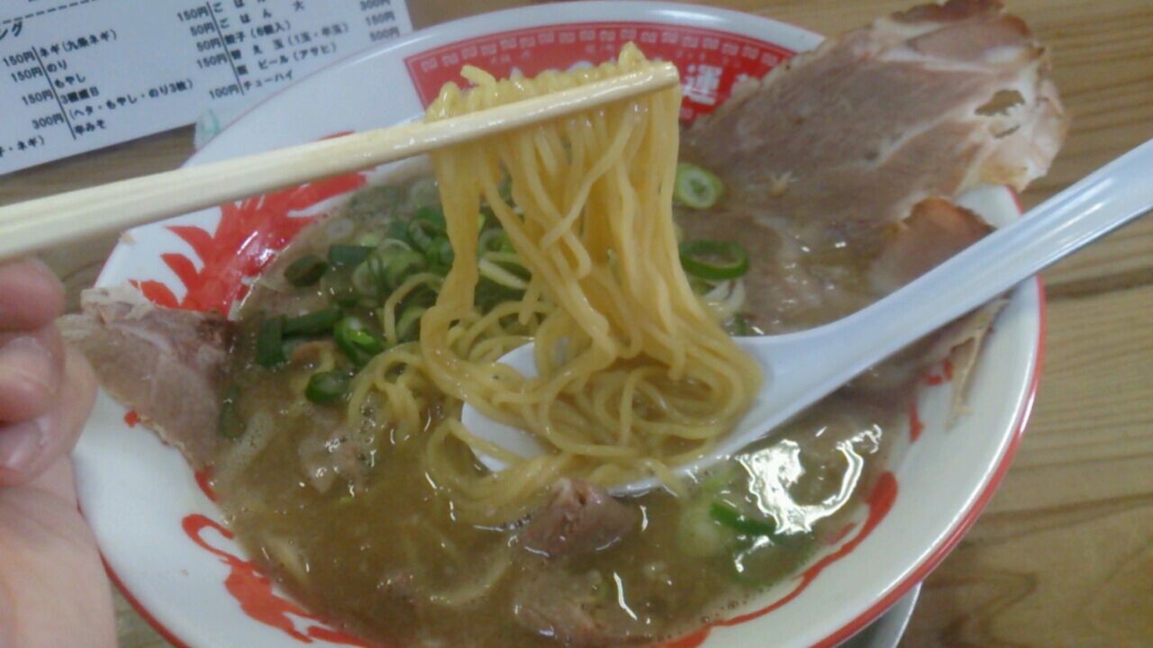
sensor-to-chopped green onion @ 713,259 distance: 260 millimeters.
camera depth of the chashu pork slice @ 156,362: 222 millimeters.
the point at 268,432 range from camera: 238 millimeters.
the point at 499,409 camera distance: 227 millimeters.
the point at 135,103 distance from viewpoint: 303 millimeters.
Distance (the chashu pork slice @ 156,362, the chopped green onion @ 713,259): 126 millimeters.
